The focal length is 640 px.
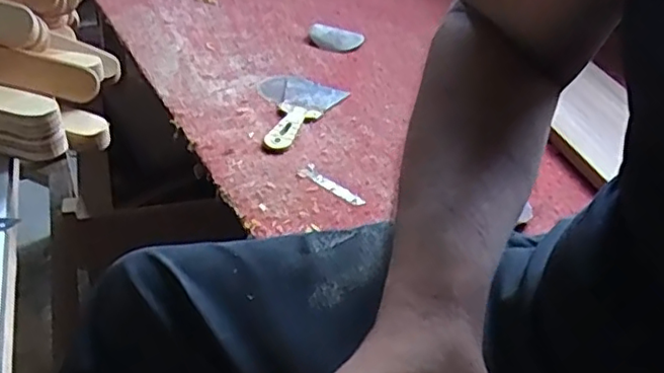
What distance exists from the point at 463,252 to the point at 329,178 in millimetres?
509

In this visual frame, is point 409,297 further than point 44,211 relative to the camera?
No

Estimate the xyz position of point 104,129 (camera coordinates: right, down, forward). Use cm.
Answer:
(-24.1, -6.1, 68.1)

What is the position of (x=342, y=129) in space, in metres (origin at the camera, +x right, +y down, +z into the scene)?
(0.015, -0.081, 0.910)

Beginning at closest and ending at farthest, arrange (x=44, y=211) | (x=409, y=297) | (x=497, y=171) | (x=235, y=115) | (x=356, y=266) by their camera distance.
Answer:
(x=409, y=297) < (x=497, y=171) < (x=356, y=266) < (x=235, y=115) < (x=44, y=211)

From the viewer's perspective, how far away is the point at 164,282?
50.9cm

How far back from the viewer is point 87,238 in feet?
3.296

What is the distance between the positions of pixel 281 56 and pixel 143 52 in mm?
228

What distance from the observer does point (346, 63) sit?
3.577ft

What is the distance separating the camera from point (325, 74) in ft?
3.441

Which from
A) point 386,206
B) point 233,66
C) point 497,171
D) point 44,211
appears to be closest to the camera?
point 497,171

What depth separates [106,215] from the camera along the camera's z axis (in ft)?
3.304

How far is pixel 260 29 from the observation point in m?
1.184

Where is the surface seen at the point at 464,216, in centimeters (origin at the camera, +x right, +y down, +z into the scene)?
(6.5, 1.5, 31.6)

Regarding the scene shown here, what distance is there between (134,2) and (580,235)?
1102mm

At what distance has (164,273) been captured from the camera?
512 millimetres

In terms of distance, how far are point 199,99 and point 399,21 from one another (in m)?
0.523

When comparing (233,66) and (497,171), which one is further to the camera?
(233,66)

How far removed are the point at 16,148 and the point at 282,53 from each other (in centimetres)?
57.4

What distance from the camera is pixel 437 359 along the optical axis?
252 mm

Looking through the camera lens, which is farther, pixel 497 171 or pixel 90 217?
pixel 90 217

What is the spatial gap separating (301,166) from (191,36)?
1.440 ft

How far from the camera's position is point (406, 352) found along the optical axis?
25.4 centimetres
